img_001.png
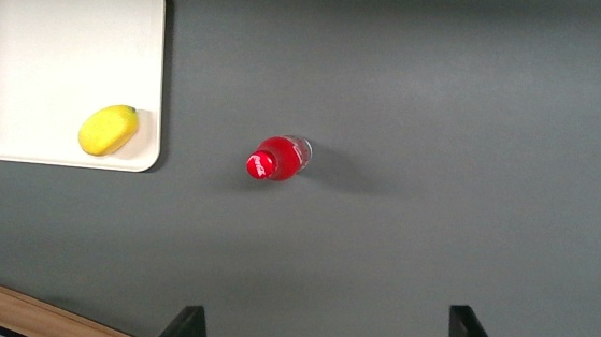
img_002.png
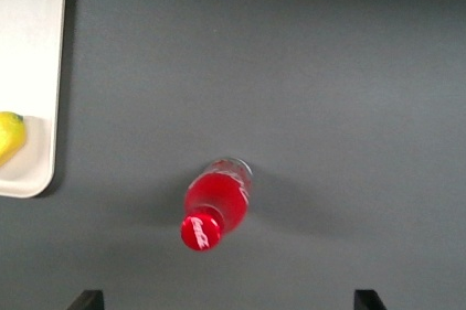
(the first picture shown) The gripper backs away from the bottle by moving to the right.
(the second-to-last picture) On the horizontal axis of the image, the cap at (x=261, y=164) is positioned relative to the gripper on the left.
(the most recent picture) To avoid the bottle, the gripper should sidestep right.
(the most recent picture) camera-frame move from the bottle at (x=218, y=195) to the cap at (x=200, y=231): 0.9 cm to the left, 1.9 cm down and 3.7 cm back
